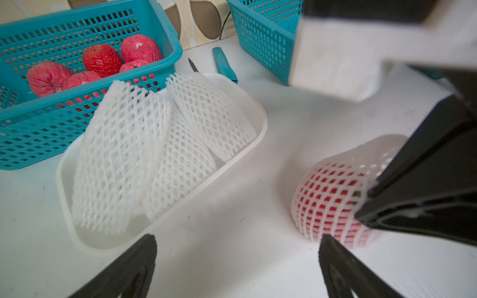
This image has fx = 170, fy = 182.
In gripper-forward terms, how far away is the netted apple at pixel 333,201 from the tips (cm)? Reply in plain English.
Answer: Ignoring sideways offset, the netted apple at pixel 333,201 is ahead of the fingertips along the approach axis by 4.6 centimeters.
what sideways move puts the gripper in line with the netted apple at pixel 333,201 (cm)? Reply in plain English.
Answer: Seen from the wrist camera, the netted apple at pixel 333,201 is offset from the fingertips by 8.2 centimeters to the right.
